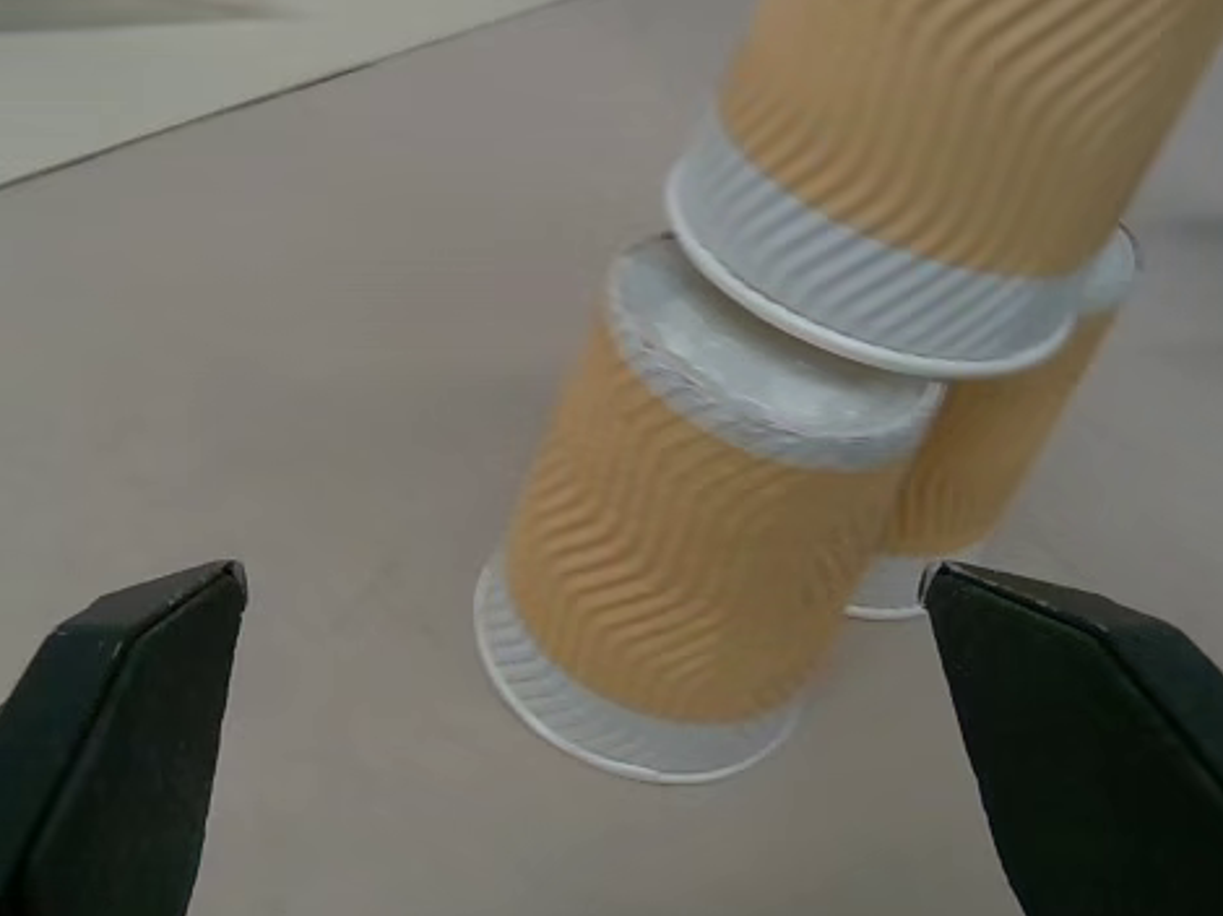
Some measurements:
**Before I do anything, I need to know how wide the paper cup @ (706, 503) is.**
58 mm

